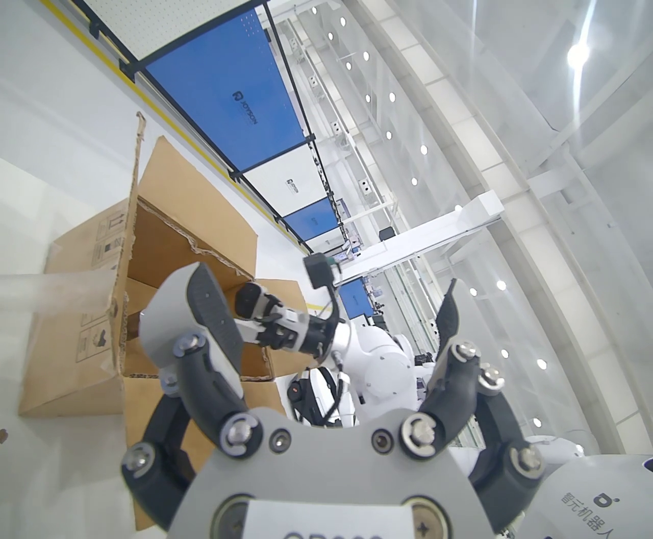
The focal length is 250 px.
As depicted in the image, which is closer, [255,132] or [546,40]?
[255,132]

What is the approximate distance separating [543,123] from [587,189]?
2.245m

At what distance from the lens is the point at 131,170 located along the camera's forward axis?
1.345 m

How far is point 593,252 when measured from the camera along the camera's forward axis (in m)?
6.713

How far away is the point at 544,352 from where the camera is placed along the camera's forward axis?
7873 millimetres

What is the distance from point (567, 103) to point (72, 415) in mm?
9693

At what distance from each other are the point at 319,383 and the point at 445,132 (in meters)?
8.982

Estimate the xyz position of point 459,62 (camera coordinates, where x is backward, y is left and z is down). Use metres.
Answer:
(-7.447, -4.102, -6.738)

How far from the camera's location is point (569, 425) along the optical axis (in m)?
7.017

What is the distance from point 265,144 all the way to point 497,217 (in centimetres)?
758.7

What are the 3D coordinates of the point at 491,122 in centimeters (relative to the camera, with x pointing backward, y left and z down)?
(-762.8, -515.8, -478.9)

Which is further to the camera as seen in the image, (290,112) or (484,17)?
(484,17)

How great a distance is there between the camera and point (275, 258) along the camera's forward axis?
3.574m

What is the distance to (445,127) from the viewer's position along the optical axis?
313.40 inches

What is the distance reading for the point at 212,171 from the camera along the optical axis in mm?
2525

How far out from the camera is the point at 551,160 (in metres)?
7.043

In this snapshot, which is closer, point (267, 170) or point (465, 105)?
point (267, 170)

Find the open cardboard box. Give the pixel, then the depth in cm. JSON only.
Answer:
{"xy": [193, 203], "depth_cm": 41.0}
